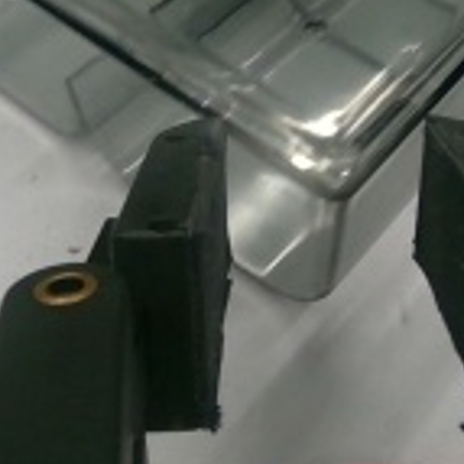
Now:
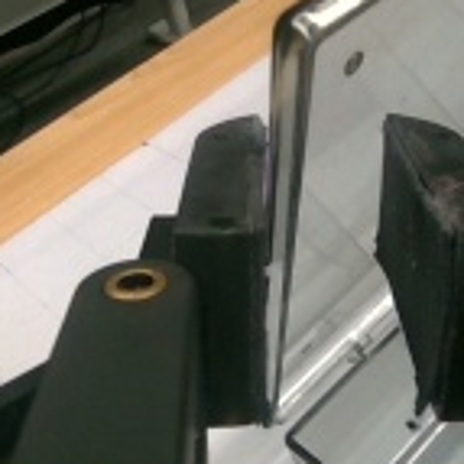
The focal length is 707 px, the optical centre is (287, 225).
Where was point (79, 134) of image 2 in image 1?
out of view
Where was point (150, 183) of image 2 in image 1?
out of view
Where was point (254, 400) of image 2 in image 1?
on the gripper
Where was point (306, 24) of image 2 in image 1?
out of view
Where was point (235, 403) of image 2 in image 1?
on the gripper
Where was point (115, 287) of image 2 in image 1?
on the gripper
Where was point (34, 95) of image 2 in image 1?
out of view
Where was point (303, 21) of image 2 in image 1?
out of view
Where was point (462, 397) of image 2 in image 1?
on the gripper
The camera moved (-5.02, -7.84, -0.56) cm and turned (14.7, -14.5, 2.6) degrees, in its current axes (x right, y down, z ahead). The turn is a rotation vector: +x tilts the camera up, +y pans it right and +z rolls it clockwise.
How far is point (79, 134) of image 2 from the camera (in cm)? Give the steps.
In image 1: out of view, so can't triangulate
Depth ≈ 39.9 cm
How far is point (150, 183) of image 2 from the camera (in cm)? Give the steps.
In image 1: out of view, so can't triangulate
Depth ≈ 32.3 cm
